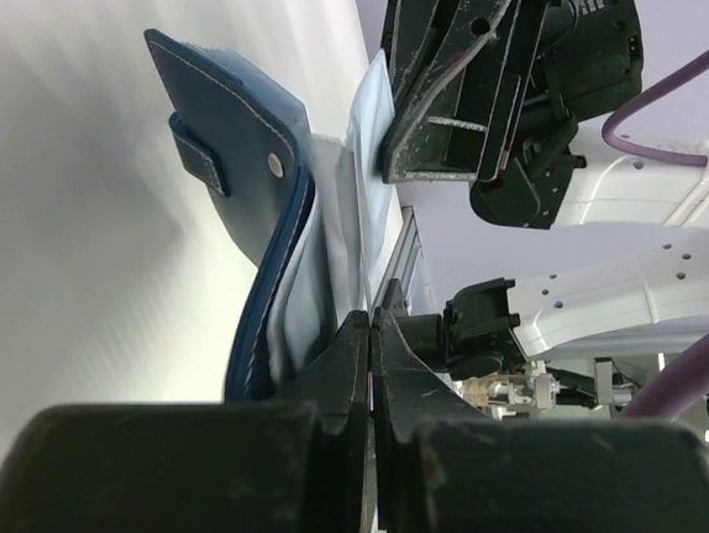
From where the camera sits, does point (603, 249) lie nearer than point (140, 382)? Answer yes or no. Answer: no
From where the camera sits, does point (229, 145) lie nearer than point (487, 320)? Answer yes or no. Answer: yes
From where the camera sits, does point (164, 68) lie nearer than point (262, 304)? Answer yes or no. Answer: no
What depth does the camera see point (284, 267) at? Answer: 11.2 cm
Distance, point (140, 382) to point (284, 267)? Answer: 12.6 cm
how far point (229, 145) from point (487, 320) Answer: 36.8 cm
